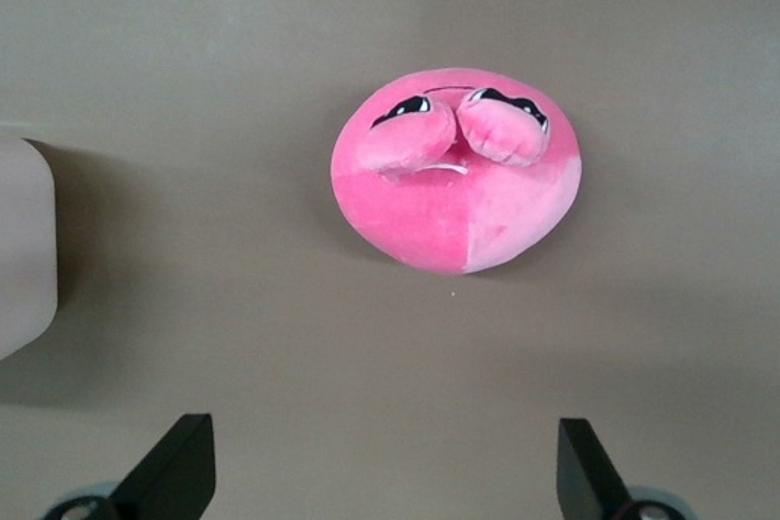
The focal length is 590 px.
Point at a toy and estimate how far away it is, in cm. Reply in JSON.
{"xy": [455, 170], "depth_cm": 37.4}
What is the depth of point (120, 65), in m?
0.52
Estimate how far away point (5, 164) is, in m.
0.46
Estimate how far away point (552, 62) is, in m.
0.50
